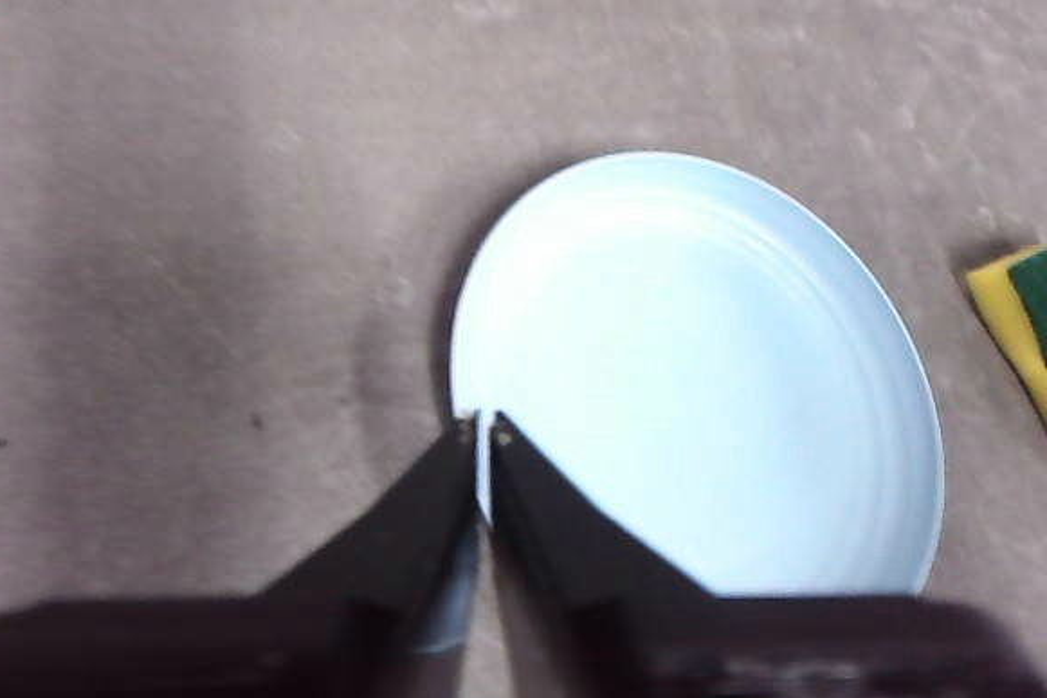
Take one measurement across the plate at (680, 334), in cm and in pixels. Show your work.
Real size ≈ 19.8 cm
Edges: (502, 218), (938, 526)
Size in pixels = sqrt((938 - 502)^2 + (526 - 218)^2) = 534 px
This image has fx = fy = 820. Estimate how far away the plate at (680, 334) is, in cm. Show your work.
Depth = focal length * real size / size in pixels = 820 * 19.8 / 534 = 30.4 cm
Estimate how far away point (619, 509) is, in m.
0.294
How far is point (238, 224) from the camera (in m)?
0.296
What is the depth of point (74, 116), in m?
0.293
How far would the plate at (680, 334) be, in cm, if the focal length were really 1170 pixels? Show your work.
Depth = focal length * real size / size in pixels = 1170 * 19.8 / 534 = 43.4 cm
